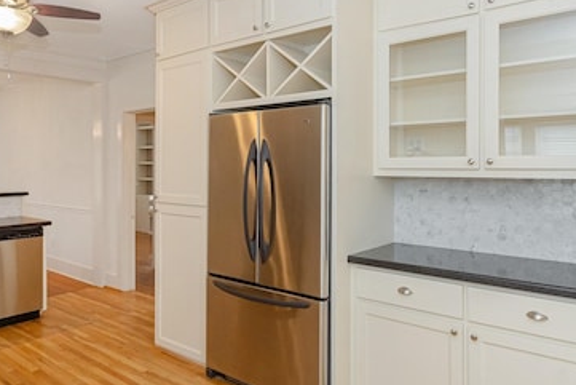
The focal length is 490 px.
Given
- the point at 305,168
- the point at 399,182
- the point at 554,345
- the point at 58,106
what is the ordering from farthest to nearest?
the point at 58,106
the point at 399,182
the point at 305,168
the point at 554,345

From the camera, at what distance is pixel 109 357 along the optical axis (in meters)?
3.52

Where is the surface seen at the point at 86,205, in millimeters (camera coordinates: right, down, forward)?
(-2449, 153, 5678)

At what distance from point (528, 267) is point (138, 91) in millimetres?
3984

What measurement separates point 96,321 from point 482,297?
329 centimetres

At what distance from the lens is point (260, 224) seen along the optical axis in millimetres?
2871

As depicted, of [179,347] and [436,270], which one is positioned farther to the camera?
[179,347]

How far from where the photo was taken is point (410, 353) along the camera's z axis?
2670 millimetres

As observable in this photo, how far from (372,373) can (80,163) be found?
4.43m

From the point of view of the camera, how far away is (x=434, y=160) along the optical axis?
2.78 metres

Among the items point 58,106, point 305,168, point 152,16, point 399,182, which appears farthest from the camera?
point 58,106

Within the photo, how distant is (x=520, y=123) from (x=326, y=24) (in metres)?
1.12

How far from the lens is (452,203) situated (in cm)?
307

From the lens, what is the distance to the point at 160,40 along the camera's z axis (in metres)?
3.51

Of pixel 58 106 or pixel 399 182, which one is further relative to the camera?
pixel 58 106

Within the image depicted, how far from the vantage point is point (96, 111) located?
17.7 ft

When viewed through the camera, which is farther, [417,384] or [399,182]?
[399,182]

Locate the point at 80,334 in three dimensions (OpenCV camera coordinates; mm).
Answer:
(-1738, 1180, 3952)

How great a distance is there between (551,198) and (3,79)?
6.68 meters

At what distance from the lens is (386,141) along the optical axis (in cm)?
294

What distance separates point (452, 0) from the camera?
2664 mm

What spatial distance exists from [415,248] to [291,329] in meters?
0.92

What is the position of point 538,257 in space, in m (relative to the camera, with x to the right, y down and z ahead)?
(1.33, 0.34, 2.79)
